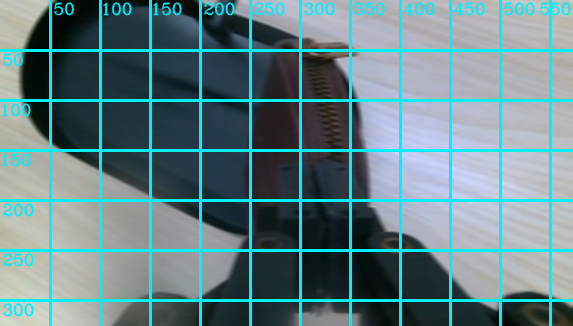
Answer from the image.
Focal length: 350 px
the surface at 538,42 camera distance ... 25.6 cm
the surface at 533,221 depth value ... 24.5 cm
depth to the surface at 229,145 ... 28.5 cm
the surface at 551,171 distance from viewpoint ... 24.7 cm
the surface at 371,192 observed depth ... 26.5 cm
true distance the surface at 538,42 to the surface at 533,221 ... 12.8 cm
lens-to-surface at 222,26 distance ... 29.0 cm
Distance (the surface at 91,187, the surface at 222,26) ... 18.0 cm
